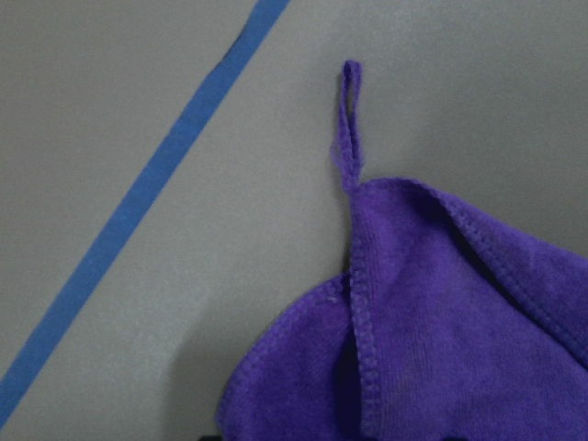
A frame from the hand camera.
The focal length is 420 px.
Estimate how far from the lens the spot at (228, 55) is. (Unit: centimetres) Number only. 16.1
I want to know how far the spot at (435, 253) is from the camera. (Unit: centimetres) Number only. 14.9
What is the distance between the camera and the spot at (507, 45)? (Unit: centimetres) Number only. 16.4
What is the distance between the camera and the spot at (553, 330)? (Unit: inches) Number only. 5.8
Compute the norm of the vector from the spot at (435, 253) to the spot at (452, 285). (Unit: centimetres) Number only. 1.2
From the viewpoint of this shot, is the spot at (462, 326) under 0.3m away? Yes.
